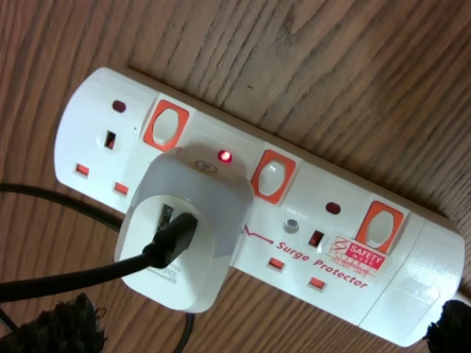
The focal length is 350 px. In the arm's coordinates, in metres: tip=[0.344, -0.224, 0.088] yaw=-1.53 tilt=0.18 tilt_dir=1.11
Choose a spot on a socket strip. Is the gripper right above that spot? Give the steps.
Socket strip: pixel (341, 244)
Going straight down, the gripper lands at: (296, 218)
Gap right in the image ≈ 0.022 m
Gap up in the image ≈ -0.011 m
Image right, in the arm's axes = (cos(yaw), sin(yaw)) = (cos(-1.53), sin(-1.53)) = (0.041, -0.999)
Image up, in the arm's axes = (-sin(yaw), cos(yaw)) = (0.999, 0.041)
Move = gap right * image right + gap up * image up = 0.022 * (0.041, -0.999) + (-0.011) * (0.999, 0.041) = (-0.010, -0.022) m
New position = tip + move = (0.344, -0.224) + (-0.010, -0.022) = (0.334, -0.246) m
Distance to move = sqrt((-0.010)^2 + (-0.022)^2) = 0.024 m
Lined up (within 0.02 m)? 0.024 >= 0.02, so no
